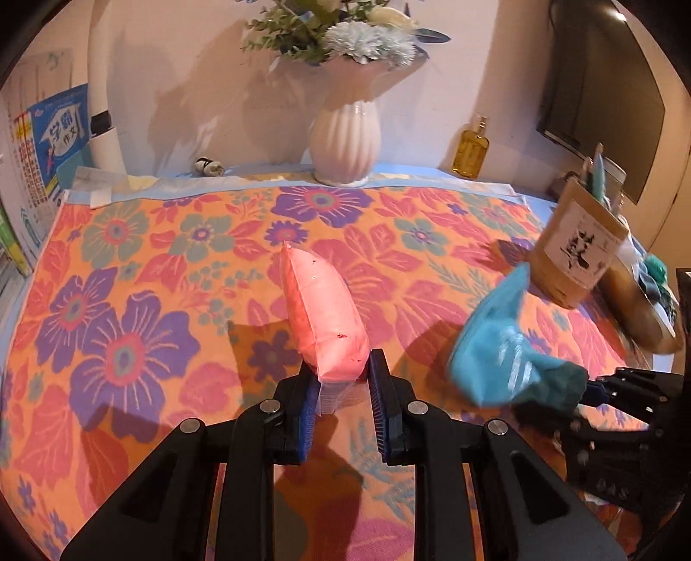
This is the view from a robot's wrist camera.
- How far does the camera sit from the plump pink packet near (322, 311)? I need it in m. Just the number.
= 0.101
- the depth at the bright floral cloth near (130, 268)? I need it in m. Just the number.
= 0.185
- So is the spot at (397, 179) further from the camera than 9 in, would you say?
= yes
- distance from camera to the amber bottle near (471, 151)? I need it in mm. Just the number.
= 415
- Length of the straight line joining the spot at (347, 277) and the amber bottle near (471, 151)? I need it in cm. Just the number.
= 40.4
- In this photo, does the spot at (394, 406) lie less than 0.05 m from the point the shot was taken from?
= no
